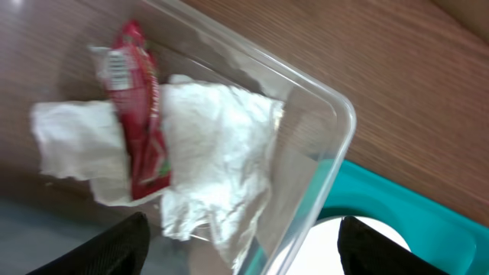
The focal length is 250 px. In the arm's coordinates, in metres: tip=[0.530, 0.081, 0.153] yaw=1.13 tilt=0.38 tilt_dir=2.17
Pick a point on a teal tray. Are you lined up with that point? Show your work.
Teal tray: at (447, 239)
Going straight down, the gripper lands at: (215, 158)
Gap right in the image ~ 0.297 m
Gap up in the image ~ -0.120 m
Image right, in the arm's axes = (cos(yaw), sin(yaw)) = (cos(1.13), sin(1.13)) = (0.427, 0.904)
Image up, in the arm's axes = (-sin(yaw), cos(yaw)) = (-0.904, 0.427)
Move = gap right * image right + gap up * image up = 0.297 * (0.427, 0.904) + (-0.120) * (-0.904, 0.427) = (0.235, 0.217) m
New position = tip + move = (0.530, 0.081) + (0.235, 0.217) = (0.765, 0.298) m
Length of the move = sqrt(0.235**2 + 0.217**2) = 0.320 m
Lined up (within 0.02 m)? 0.320 >= 0.02, so no
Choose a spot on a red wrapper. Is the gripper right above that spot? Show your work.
Red wrapper: at (131, 82)
Going straight down, the gripper lands at: (215, 158)
Gap right in the image ~ -0.067 m
Gap up in the image ~ 0.062 m
Image right, in the arm's axes = (cos(yaw), sin(yaw)) = (cos(1.13), sin(1.13)) = (0.427, 0.904)
Image up, in the arm's axes = (-sin(yaw), cos(yaw)) = (-0.904, 0.427)
Move = gap right * image right + gap up * image up = -0.067 * (0.427, 0.904) + 0.062 * (-0.904, 0.427) = (-0.085, -0.034) m
New position = tip + move = (0.530, 0.081) + (-0.085, -0.034) = (0.445, 0.047) m
Length of the move = sqrt((-0.085)**2 + (-0.034)**2) = 0.092 m
Lined up (within 0.02 m)? 0.092 >= 0.02, so no
